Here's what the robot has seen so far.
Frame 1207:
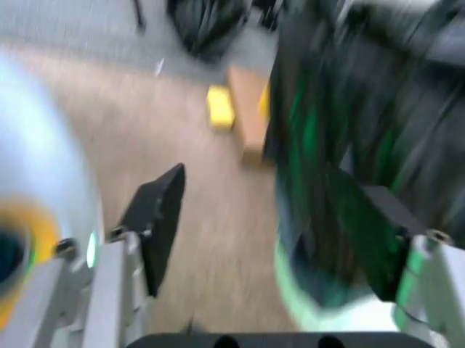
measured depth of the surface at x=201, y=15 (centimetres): 81.6
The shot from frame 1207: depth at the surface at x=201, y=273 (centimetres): 47.1
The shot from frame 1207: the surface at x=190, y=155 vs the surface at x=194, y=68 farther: surface at x=194, y=68
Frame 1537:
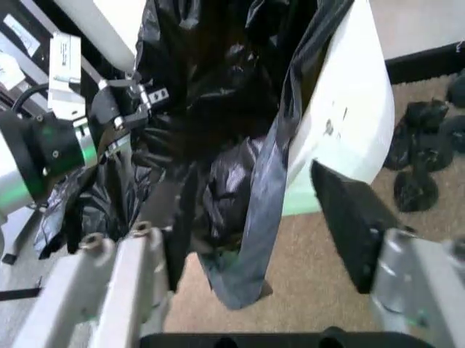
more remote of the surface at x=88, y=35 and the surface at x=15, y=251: surface at x=15, y=251
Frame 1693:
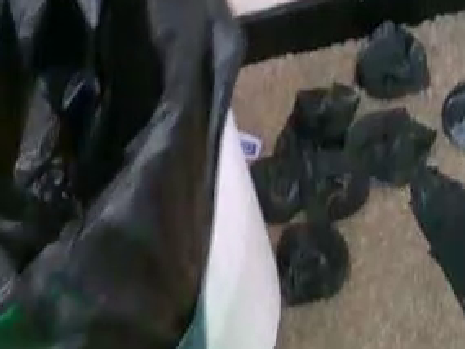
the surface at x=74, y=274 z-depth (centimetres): 20.7
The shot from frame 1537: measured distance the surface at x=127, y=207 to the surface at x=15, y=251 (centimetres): 104.6
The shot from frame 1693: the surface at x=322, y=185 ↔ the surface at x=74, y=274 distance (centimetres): 36.3
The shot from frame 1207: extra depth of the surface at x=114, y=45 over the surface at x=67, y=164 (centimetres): 49.8
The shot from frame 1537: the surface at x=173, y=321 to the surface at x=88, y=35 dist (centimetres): 100.6
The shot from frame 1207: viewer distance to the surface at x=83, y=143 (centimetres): 52.6
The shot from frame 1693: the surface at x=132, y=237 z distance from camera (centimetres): 21.9
